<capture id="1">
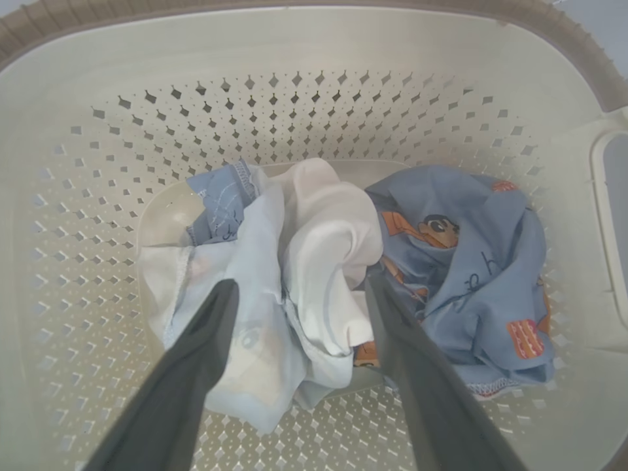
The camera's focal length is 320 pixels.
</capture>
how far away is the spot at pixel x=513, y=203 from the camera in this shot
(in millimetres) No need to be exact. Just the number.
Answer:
166
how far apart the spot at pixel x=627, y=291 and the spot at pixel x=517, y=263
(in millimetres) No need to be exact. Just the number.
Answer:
50
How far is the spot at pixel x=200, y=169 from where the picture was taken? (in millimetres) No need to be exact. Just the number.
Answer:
186
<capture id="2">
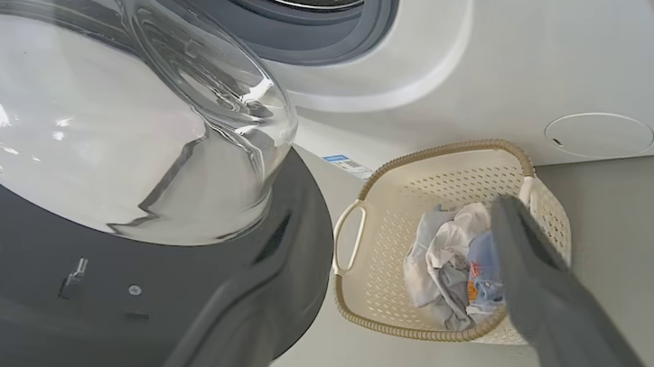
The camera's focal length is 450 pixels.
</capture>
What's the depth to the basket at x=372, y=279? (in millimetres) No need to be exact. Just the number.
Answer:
601
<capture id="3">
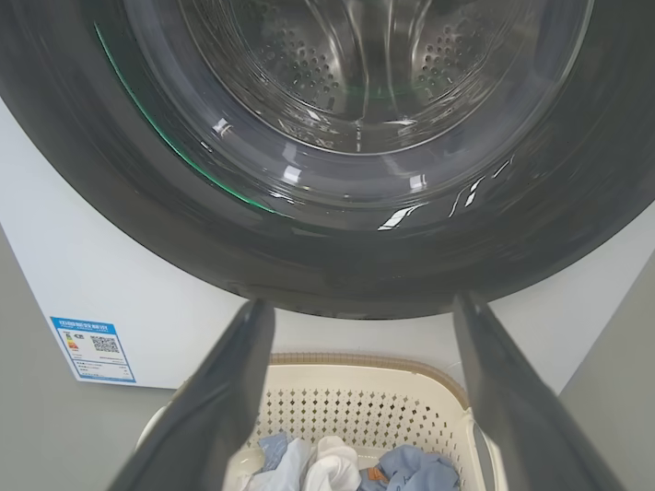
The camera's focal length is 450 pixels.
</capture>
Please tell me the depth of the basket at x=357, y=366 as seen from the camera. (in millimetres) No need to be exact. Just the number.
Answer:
466
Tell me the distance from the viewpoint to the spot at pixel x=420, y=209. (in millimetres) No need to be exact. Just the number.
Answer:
347
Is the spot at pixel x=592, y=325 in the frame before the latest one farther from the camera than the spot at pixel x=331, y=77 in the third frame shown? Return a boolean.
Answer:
false
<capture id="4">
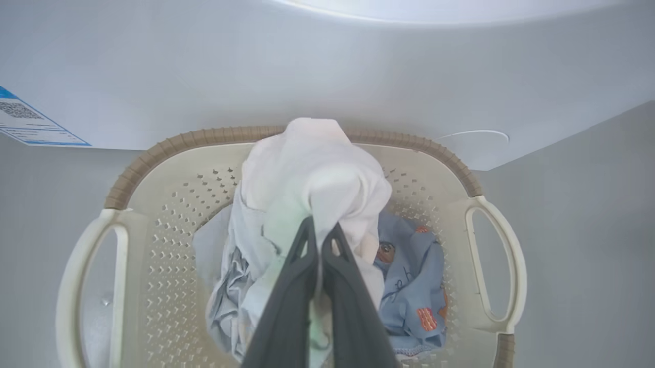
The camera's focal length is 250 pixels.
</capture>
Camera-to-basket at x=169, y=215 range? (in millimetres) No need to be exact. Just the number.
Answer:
188
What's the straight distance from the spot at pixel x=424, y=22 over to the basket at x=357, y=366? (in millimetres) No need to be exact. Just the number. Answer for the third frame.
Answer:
322
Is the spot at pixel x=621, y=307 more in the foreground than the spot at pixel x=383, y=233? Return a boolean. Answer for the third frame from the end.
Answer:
true
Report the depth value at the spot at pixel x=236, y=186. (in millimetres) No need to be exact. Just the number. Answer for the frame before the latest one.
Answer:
349
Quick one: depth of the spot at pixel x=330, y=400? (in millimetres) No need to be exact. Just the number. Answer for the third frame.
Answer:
481
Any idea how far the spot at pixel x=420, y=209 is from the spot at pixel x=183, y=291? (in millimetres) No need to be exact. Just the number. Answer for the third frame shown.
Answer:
233
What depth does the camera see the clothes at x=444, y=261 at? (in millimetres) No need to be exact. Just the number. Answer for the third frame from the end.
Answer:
499
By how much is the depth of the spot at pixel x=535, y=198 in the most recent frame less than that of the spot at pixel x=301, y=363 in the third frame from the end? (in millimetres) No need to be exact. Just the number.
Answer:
379
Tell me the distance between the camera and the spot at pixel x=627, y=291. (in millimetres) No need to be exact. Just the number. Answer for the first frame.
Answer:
140
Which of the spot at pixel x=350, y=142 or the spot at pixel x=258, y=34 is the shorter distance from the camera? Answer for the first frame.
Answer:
spot at pixel x=258, y=34
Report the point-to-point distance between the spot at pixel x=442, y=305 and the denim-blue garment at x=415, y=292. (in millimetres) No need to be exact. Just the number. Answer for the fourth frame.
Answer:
35
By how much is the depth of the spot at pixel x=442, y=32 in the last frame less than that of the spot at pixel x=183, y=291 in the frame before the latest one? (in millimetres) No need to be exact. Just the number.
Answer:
324
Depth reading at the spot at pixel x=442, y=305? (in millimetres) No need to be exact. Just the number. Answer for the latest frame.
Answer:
213
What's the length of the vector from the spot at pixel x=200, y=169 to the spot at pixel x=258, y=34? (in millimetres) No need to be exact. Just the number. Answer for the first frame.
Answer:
89
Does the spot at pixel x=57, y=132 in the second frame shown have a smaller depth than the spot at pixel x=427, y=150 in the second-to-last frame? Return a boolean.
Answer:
true
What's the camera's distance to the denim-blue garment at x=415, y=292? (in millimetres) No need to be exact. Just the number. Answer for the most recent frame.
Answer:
200
